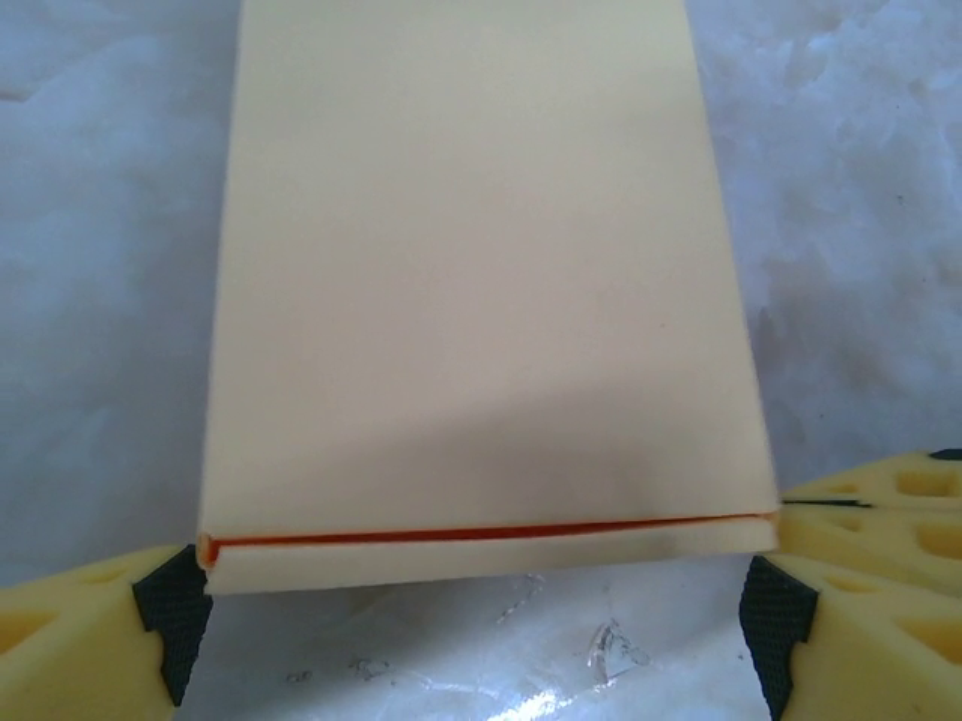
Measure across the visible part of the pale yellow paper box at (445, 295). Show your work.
Physical size: about 10.0 cm
Opposite edges: (218, 295), (738, 295)
Apparent size = 738 - 218 = 520 px
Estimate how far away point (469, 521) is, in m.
0.095
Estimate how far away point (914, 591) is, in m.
0.076
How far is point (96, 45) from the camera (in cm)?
13.9
